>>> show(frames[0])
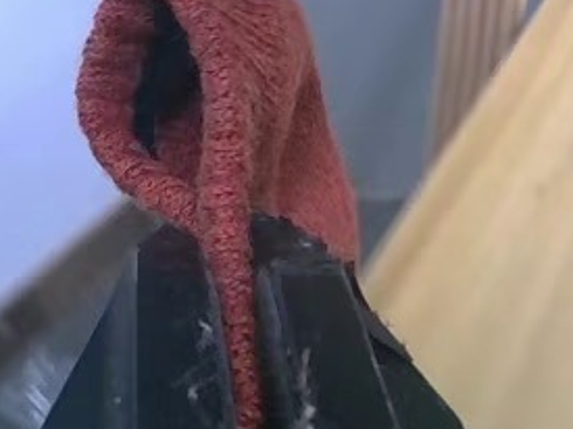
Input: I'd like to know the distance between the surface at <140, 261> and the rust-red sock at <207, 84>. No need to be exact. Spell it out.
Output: Two centimetres
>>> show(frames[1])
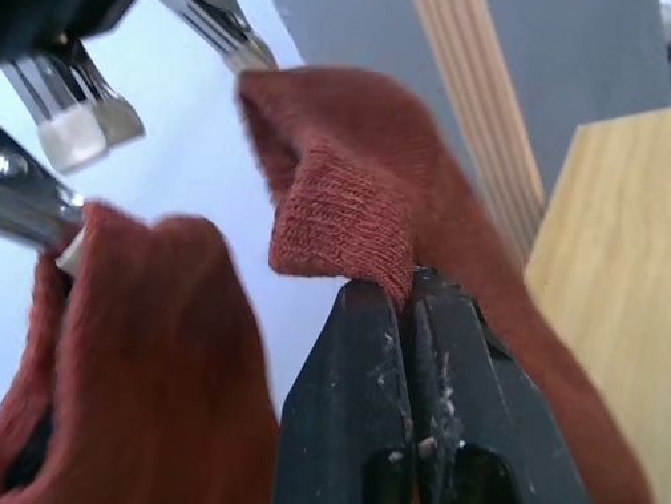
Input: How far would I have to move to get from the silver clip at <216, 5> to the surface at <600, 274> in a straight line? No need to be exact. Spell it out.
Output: Twenty-five centimetres
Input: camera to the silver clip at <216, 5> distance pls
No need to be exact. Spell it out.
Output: Seventeen centimetres
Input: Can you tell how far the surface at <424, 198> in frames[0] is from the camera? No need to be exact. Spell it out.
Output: Thirty-four centimetres
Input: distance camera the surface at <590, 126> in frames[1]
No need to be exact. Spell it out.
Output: Forty-one centimetres
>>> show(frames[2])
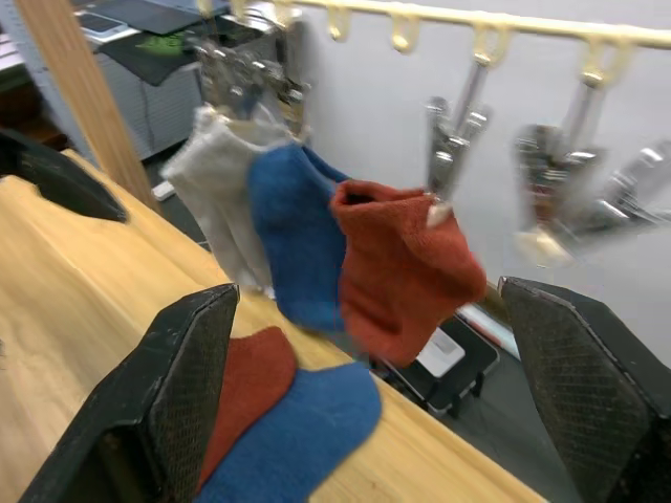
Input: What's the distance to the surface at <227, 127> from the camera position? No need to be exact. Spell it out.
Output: Twenty-eight centimetres
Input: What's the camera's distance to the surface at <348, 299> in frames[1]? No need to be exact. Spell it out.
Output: Eight centimetres
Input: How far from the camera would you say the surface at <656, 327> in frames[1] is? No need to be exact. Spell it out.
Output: Twenty-six centimetres
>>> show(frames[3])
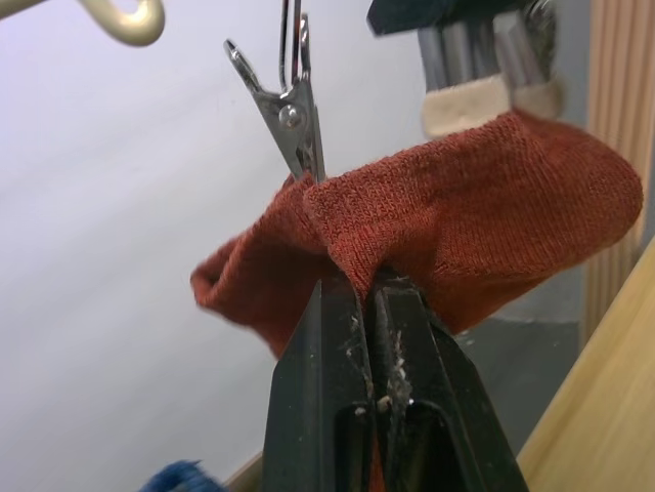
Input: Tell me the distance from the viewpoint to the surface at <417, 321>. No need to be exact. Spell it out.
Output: Seven centimetres
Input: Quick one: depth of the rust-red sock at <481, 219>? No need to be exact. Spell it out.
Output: Nine centimetres
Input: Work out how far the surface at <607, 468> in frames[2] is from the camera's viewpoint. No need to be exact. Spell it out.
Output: Seven centimetres
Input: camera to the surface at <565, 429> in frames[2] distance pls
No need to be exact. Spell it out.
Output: Eight centimetres
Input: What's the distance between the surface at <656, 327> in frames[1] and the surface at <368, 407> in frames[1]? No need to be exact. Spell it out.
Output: Twenty-five centimetres
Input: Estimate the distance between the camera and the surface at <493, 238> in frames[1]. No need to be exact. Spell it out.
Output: Thirteen centimetres
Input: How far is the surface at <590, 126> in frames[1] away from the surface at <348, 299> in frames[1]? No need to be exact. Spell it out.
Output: Forty-one centimetres
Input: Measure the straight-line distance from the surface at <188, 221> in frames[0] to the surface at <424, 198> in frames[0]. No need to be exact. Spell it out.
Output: Twenty-six centimetres
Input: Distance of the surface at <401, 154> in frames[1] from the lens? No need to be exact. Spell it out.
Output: Eleven centimetres
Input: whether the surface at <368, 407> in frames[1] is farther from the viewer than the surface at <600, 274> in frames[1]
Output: No
